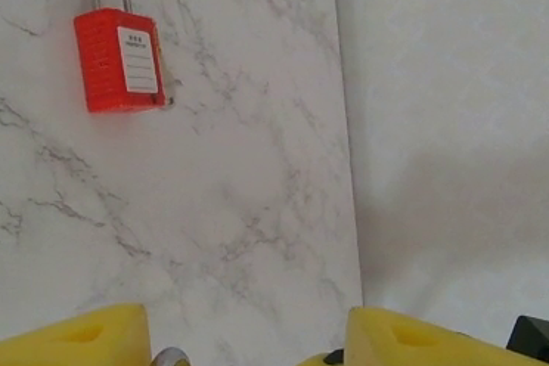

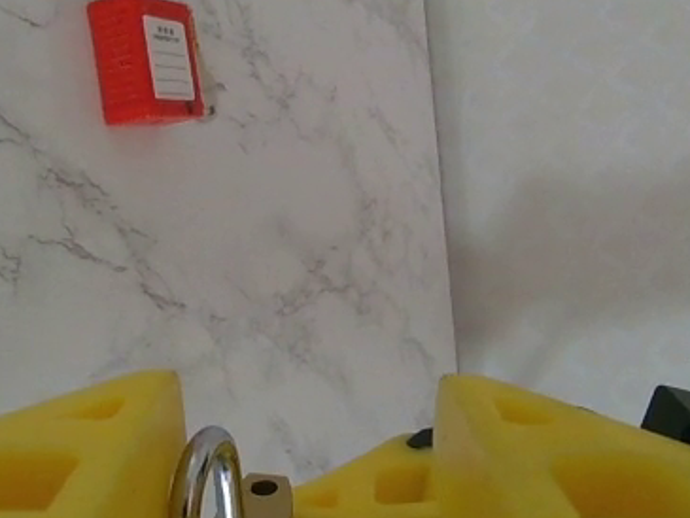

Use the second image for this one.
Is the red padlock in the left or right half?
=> Left.
